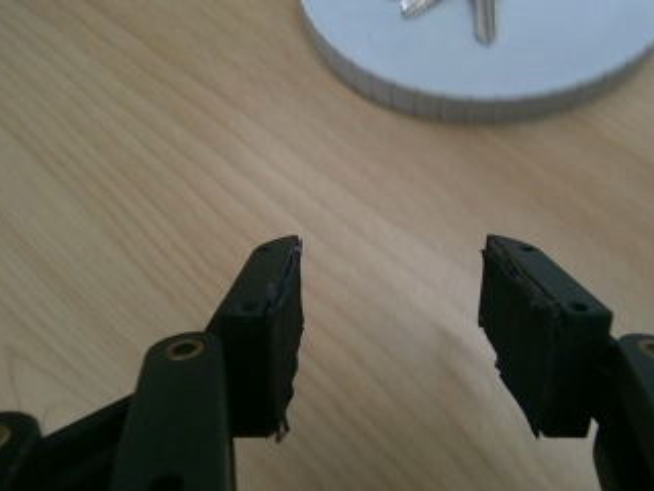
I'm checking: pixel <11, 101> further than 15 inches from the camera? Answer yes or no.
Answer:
no
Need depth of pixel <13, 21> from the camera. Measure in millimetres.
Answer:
~245 millimetres
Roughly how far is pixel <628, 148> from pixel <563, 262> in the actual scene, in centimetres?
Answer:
~5.4 centimetres
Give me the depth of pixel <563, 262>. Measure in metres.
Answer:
~0.149 metres
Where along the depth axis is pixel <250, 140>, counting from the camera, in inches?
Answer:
~7.5 inches
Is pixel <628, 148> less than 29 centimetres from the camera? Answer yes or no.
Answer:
yes
